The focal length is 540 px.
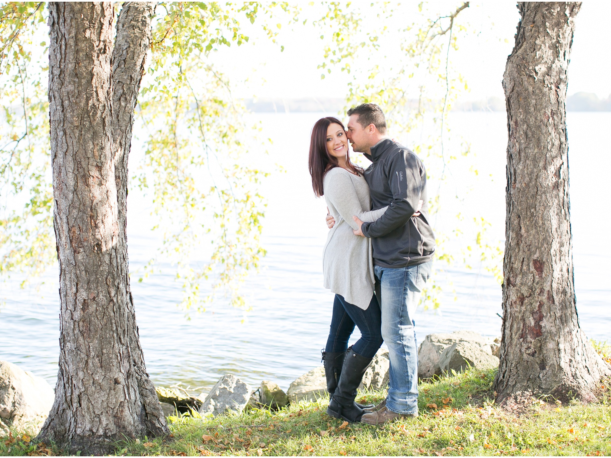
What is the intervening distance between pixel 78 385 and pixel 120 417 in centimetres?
37

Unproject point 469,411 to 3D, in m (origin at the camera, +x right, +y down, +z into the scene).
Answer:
(1.23, 1.37, 4.04)

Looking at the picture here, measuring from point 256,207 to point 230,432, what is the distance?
3150 mm

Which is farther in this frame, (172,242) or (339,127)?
(172,242)

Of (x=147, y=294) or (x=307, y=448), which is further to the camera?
(x=147, y=294)

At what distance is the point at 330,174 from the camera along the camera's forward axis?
12.6 ft

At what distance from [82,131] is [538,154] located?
3323 millimetres

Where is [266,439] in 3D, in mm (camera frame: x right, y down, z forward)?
(-290, 1559, 3973)

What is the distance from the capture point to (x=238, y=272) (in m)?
7.12

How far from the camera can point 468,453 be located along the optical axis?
3495 millimetres

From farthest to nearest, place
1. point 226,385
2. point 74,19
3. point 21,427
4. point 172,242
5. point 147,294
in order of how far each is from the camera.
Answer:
point 147,294 → point 172,242 → point 226,385 → point 21,427 → point 74,19

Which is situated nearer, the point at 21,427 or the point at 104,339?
the point at 104,339

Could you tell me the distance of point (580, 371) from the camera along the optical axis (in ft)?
13.6

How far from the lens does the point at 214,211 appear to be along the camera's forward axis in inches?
296

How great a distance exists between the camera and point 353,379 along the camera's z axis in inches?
156

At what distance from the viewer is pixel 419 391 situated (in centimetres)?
453

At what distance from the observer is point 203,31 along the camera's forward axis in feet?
18.0

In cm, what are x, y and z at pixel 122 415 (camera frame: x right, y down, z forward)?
(-130, 133, 380)

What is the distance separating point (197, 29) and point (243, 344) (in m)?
5.64

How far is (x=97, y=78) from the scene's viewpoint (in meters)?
3.65

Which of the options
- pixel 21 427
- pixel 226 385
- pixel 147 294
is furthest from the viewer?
pixel 147 294

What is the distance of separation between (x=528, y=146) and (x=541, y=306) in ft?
4.01

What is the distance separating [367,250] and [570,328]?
67.7 inches
